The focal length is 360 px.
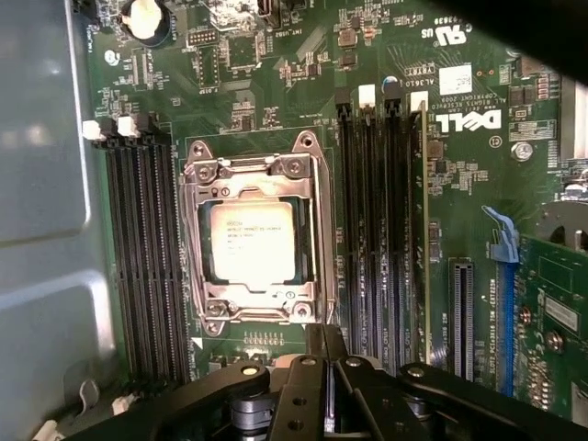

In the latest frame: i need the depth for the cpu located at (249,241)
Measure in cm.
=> 18.0 cm
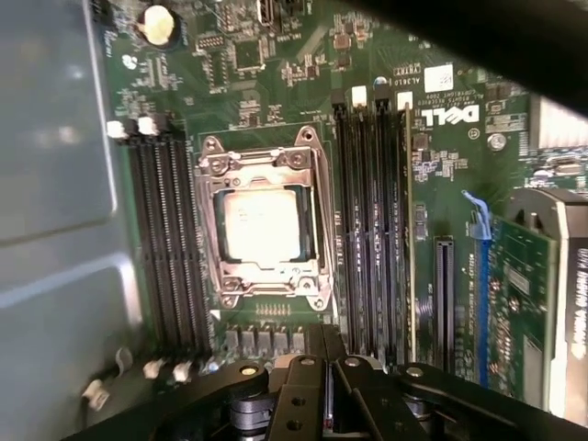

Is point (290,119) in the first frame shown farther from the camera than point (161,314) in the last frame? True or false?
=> false
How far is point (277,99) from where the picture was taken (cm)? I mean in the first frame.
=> 17.2 cm
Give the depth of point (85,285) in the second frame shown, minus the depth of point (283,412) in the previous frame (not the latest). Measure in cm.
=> 11.7 cm
